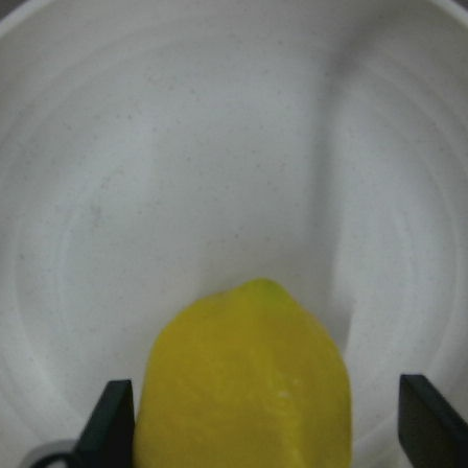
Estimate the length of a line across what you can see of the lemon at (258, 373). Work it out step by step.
Physical span ≈ 5.5 cm
Edge pixels: (146, 373), (346, 373)
Span in pixels = 346 - 146 = 200 px
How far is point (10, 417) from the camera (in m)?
0.160
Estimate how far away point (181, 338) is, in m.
0.136
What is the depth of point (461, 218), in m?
0.150
